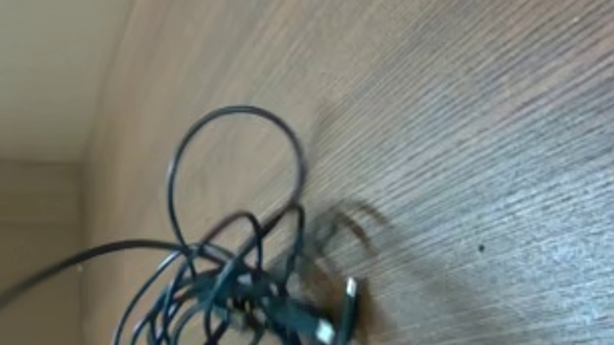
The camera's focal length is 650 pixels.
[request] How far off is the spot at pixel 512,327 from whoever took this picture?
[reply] 20.2cm
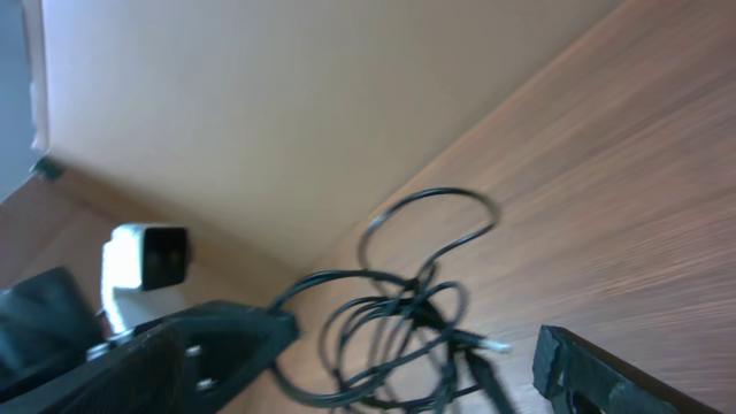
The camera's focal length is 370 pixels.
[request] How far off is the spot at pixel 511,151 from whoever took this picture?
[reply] 49.3cm
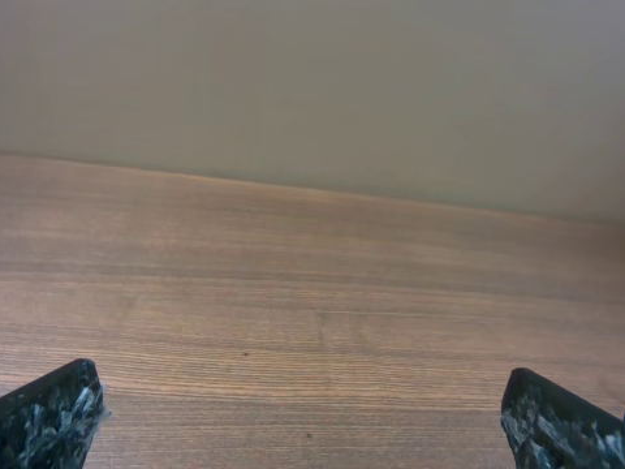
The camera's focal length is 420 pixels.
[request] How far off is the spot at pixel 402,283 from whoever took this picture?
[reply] 45.1cm
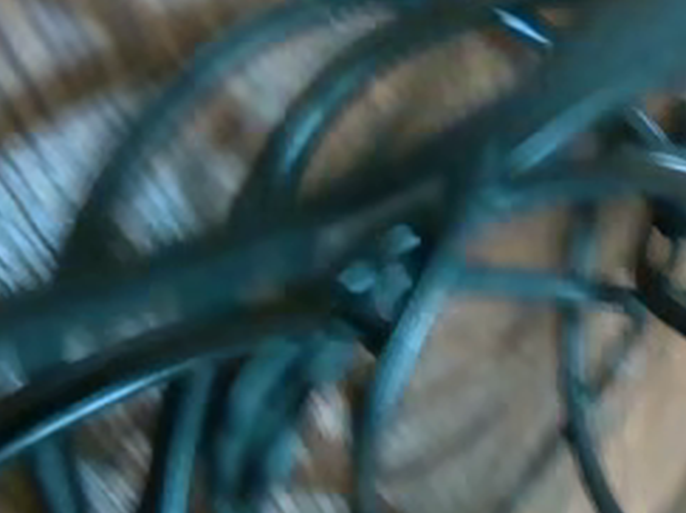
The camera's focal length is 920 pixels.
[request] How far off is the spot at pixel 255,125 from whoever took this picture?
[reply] 9.7cm
